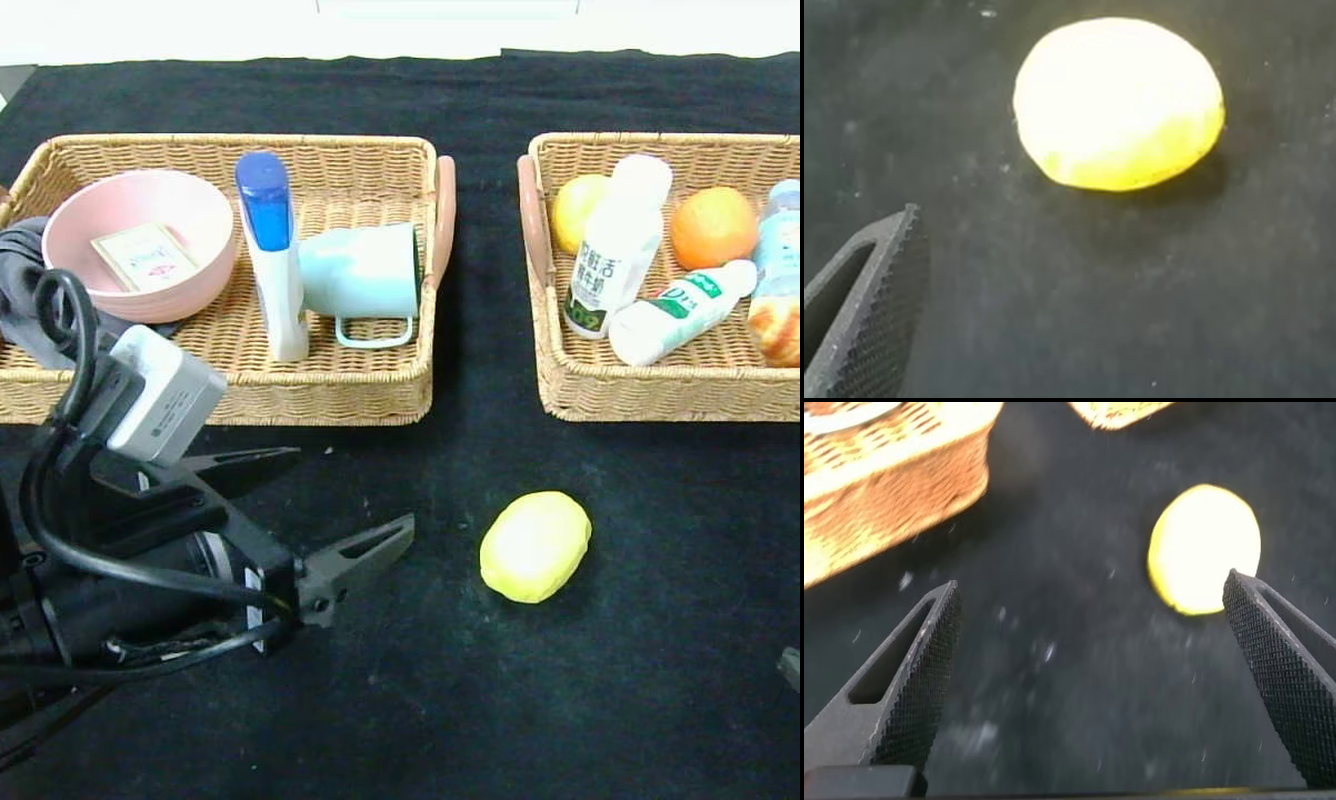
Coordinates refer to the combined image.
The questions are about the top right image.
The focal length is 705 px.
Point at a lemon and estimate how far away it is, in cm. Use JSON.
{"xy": [1119, 103], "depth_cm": 25.2}
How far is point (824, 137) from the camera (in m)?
0.331
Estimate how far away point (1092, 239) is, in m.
0.288
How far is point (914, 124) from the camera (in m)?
0.326
